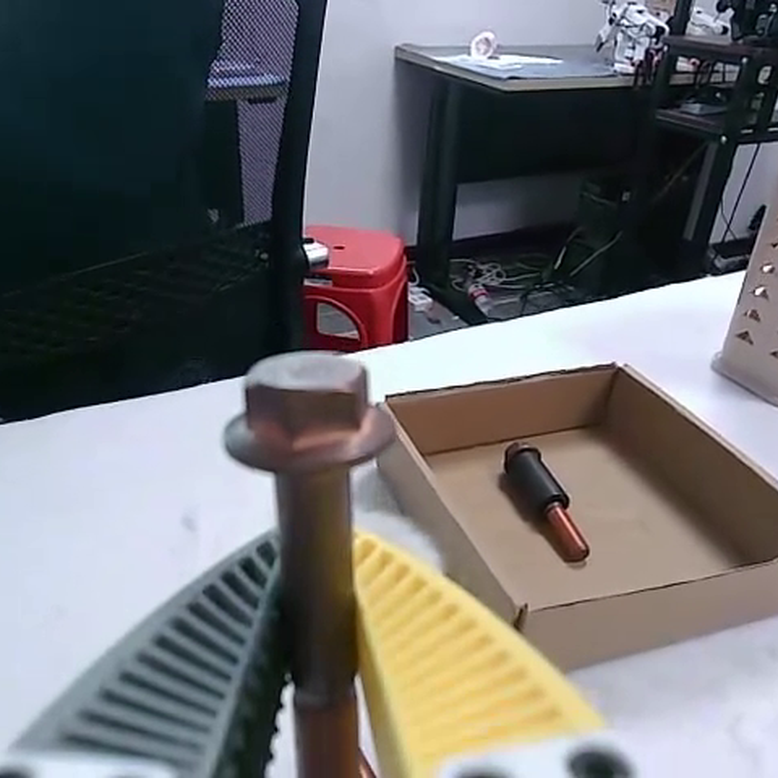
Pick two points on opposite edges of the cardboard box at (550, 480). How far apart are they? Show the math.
Real size ≈ 17.5 cm
Endpoints: (437, 391), (732, 625)
Size in pixels = √((732 − 437)² + (625 − 391)²) = 377 px
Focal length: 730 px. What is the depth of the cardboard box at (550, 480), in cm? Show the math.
Depth = focal length × real size / size in pixels = 730 × 17.5 / 377 = 33.9 cm
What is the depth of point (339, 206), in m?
2.349
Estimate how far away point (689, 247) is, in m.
2.114
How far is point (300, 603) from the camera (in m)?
0.108
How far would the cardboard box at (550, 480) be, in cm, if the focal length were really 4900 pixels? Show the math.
Depth = focal length × real size / size in pixels = 4900 × 17.5 / 377 = 227.5 cm
